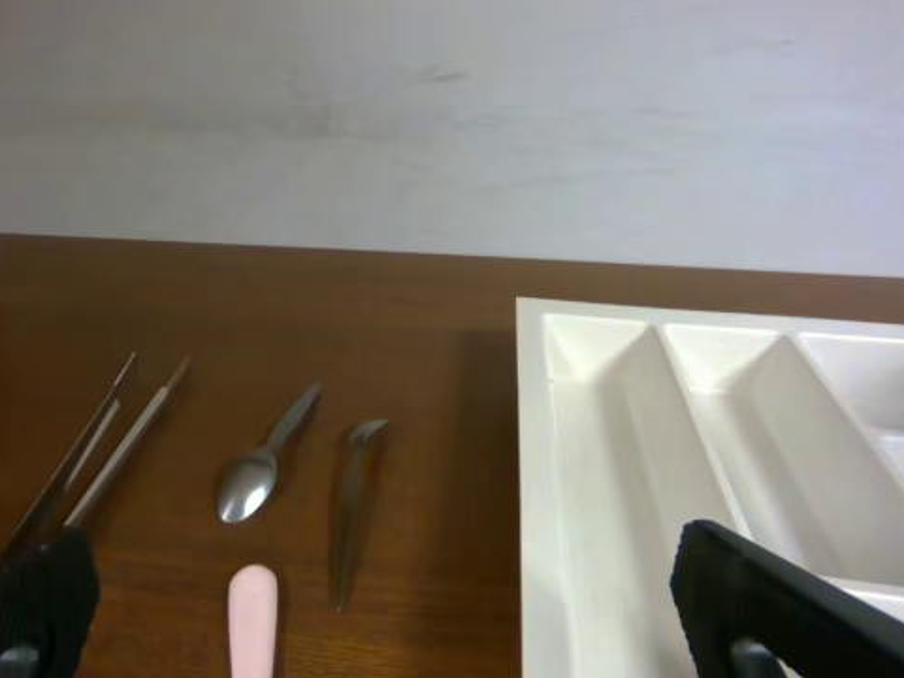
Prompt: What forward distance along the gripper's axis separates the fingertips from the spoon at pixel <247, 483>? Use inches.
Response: Roughly 7.7 in ahead of the tips.

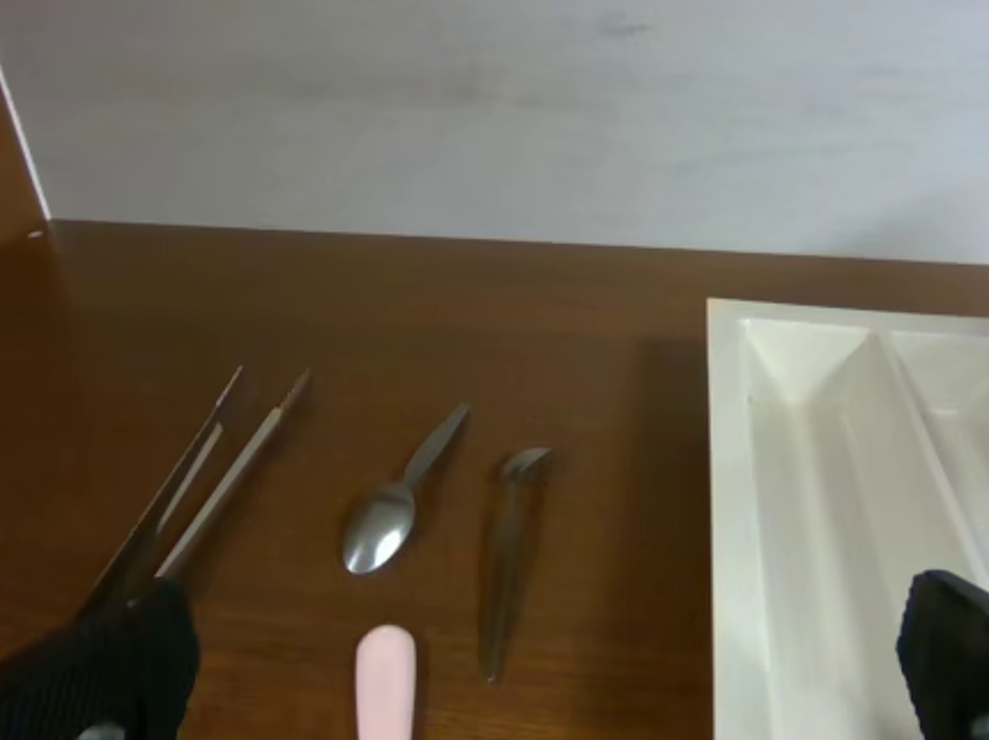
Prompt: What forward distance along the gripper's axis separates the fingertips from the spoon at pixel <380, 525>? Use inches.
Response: Roughly 7.7 in ahead of the tips.

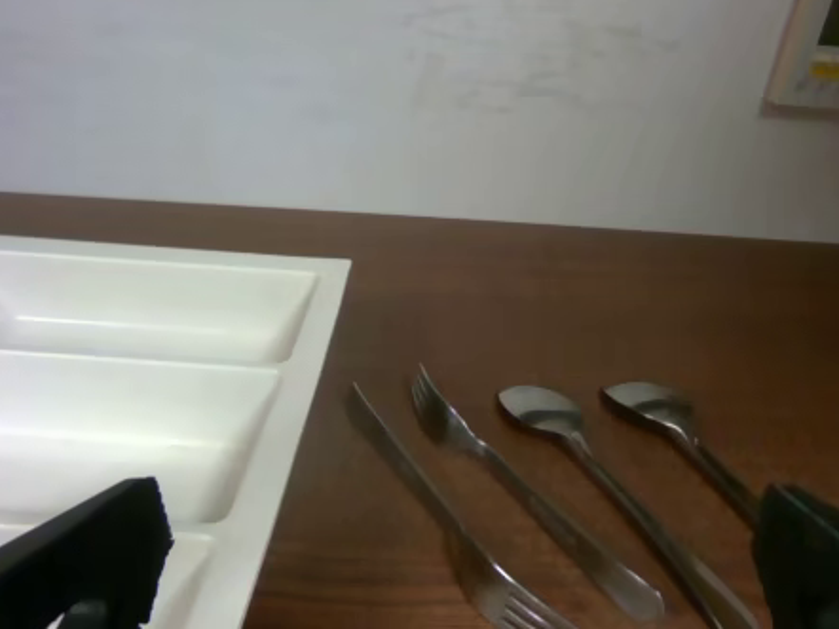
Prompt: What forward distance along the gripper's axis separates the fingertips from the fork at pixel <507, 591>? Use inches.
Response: Roughly 4.7 in ahead of the tips.

